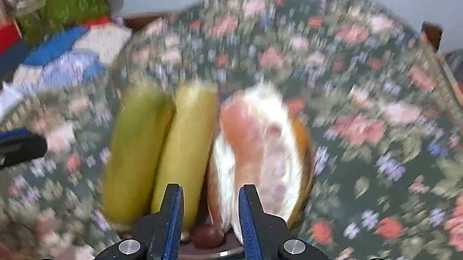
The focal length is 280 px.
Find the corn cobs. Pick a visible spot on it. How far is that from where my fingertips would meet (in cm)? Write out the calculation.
Where the fingertips would meet: pixel (210, 203), depth ≈ 12.9 cm
Corn cobs: pixel (187, 152), depth ≈ 19.6 cm
Ahead = object depth - fingertip depth = 19.6 - 12.9 = 6.7 cm
Right of the fingertips ≈ -1.5 cm
Down from the fingertips ≈ -1.8 cm
Total distance = √(ahead² + right² + down²) = √(6.7² + (-1.5)² + (-1.8)²) = 7.1 cm
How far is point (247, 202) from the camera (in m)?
0.103
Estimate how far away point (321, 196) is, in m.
0.212
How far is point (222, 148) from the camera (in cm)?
21.0
